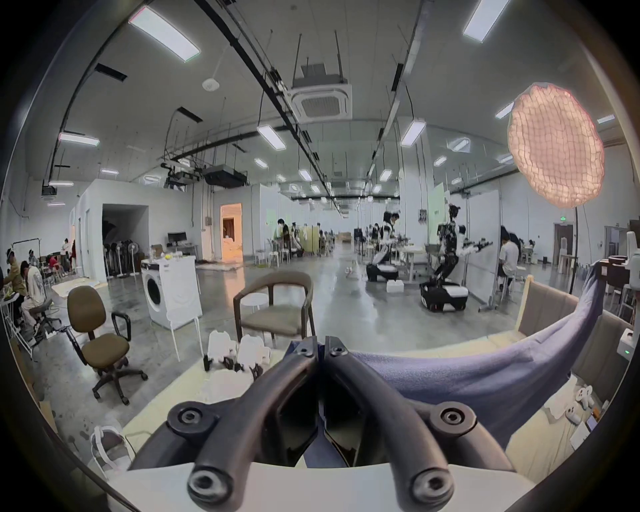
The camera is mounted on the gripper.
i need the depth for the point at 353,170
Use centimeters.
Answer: ~779.8 cm
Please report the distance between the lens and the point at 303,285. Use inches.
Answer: ~60.3 in
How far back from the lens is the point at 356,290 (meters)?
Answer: ~3.562 m
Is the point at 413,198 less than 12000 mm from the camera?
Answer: Yes
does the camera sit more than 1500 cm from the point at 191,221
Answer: No
